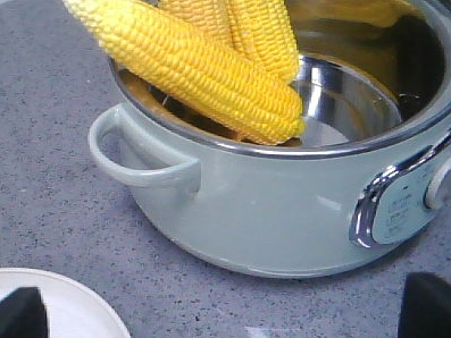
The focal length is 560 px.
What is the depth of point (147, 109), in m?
0.32
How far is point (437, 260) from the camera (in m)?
0.41
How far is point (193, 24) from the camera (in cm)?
38.7
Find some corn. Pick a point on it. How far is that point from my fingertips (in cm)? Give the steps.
Where the fingertips would meet: pixel (223, 313), depth ≈ 12.0 cm
Corn: pixel (163, 49), depth ≈ 33.3 cm
Forward = object depth - fingertip depth = 33.3 - 12.0 = 21.3 cm
Right of the fingertips ≈ -3.5 cm
Down from the fingertips ≈ -10.4 cm
Straight-line distance = sqrt(forward^2 + right^2 + down^2) = sqrt(21.3^2 + (-3.5)^2 + (-10.4)^2) = 24.0 cm
